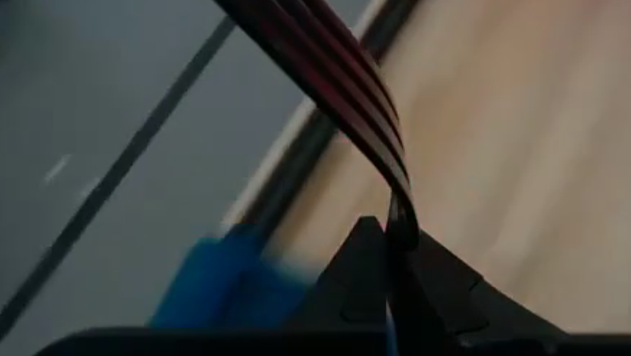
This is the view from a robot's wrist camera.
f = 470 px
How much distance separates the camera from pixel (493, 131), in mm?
310 mm
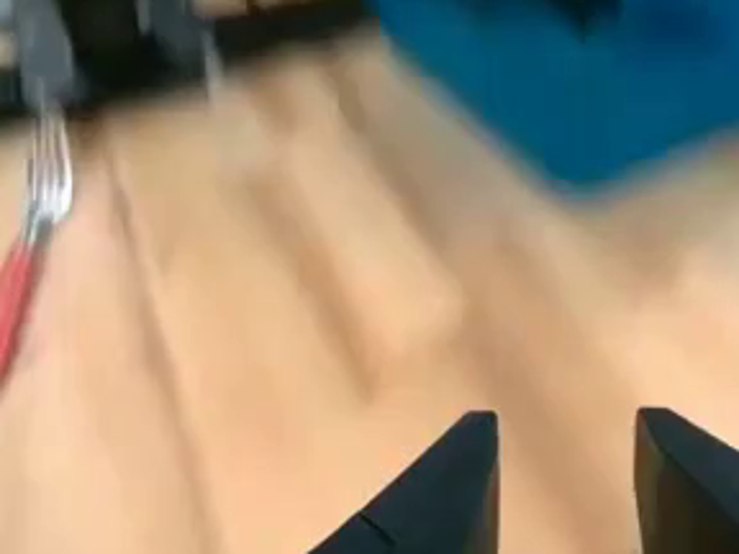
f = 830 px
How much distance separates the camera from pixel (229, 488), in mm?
338 mm
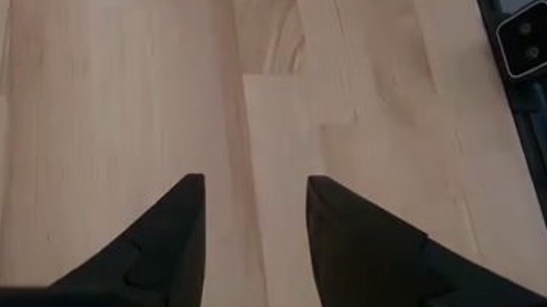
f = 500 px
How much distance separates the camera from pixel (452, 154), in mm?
346 mm
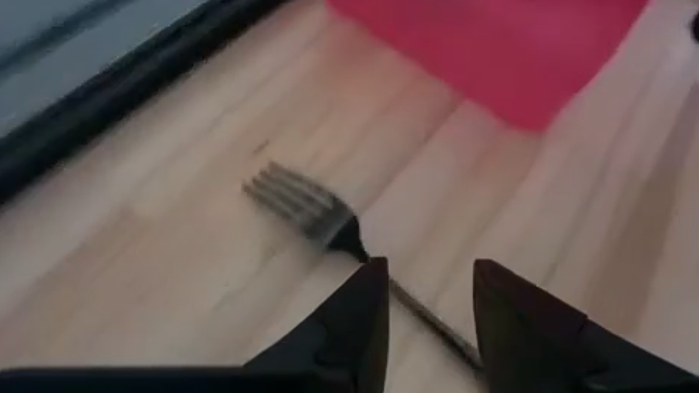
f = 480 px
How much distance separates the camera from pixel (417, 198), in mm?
248 mm
